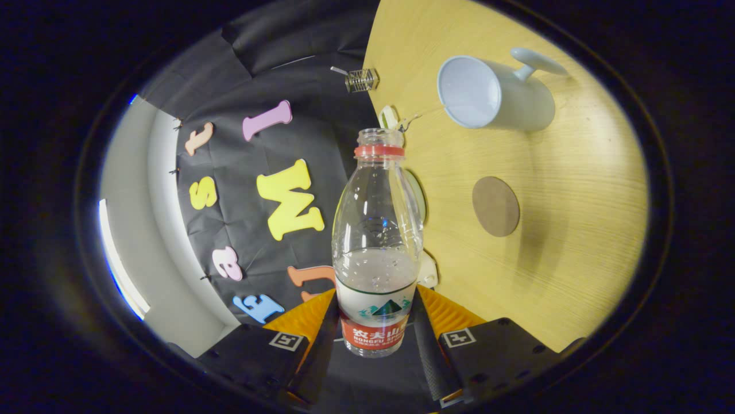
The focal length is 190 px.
Prompt: How far away does the bottle at <376, 241> sit from the point where this was shot? Reply in plain English.
Response: The distance between the lens and the bottle at <376, 241> is 9.7 cm.

Prompt: Between the bottle at <376, 241> and point <295, 277>, what's the distance? Reply in plain English.
Response: Point <295, 277> lies at a distance from the bottle at <376, 241> of about 84.0 cm.

Prompt: Measure point <480, 301> to point <452, 296>, straight line. Reply in plain English.
Response: distance from point <480, 301> to point <452, 296> is roughly 12.5 cm

